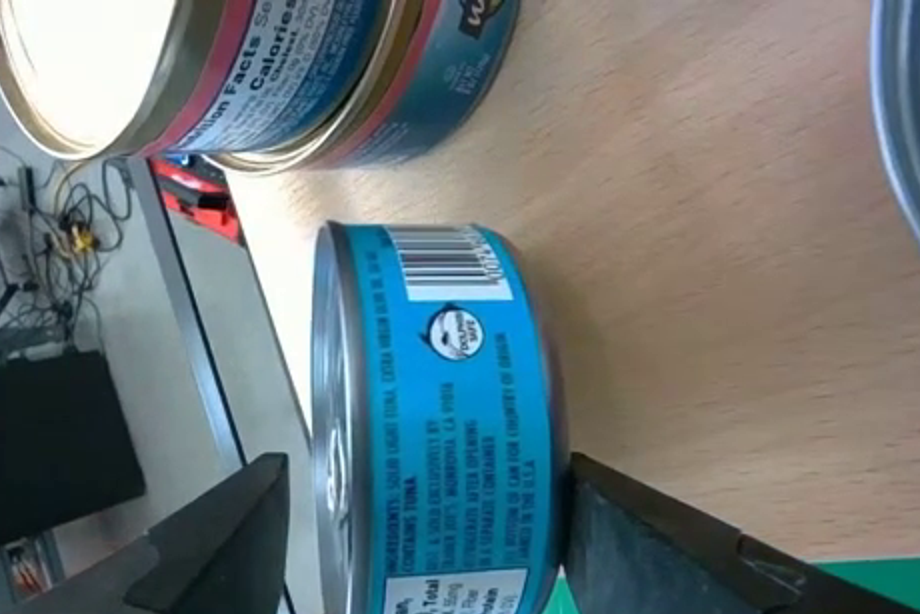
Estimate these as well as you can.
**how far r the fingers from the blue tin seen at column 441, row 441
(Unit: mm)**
approx. 18 mm

